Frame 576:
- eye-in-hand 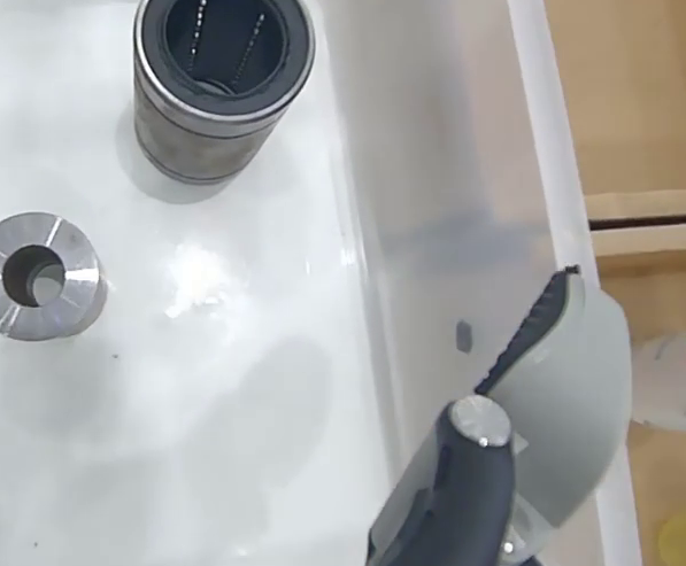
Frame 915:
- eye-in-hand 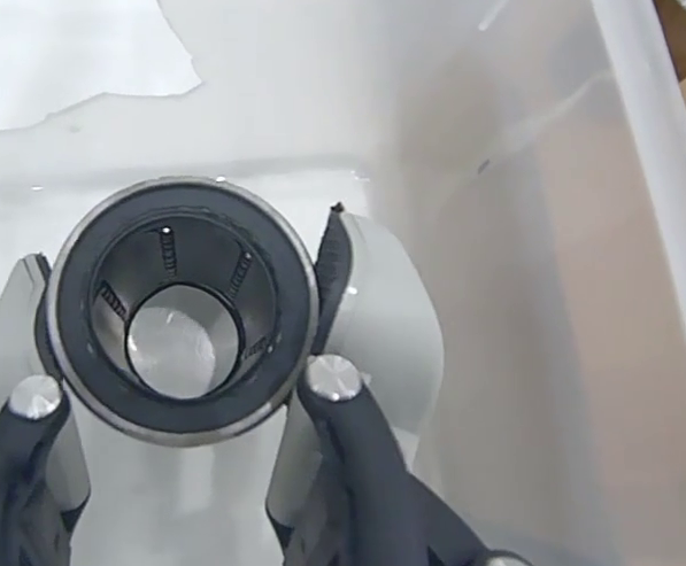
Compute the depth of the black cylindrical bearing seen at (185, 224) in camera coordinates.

about 0.106 m

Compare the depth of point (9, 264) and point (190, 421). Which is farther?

point (9, 264)

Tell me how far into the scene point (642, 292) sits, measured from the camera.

about 0.100 m

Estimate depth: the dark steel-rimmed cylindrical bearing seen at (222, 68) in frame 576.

about 0.185 m

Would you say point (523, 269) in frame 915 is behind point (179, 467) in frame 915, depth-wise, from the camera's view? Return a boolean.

false

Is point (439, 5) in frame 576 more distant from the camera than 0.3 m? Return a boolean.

false

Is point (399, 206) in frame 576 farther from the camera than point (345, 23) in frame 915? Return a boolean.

true

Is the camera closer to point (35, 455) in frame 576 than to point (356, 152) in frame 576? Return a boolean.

true

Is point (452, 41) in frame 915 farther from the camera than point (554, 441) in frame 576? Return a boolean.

true

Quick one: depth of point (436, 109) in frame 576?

about 0.181 m

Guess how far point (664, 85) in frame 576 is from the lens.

about 0.283 m

